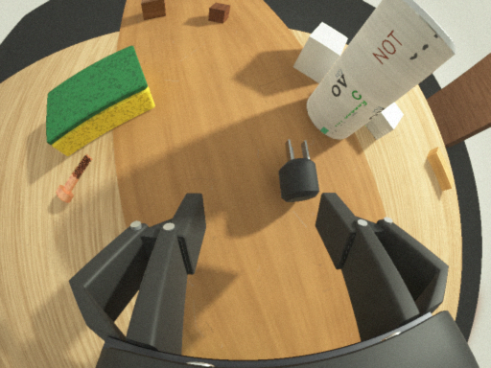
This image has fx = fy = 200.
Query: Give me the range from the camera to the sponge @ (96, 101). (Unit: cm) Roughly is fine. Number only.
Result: 10
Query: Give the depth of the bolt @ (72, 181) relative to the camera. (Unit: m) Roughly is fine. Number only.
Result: 0.11
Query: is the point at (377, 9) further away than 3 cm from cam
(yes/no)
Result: yes
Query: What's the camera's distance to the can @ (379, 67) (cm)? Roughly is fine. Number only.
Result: 8
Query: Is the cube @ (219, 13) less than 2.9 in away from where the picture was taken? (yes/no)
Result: no
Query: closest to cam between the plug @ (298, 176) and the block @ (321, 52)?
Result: plug
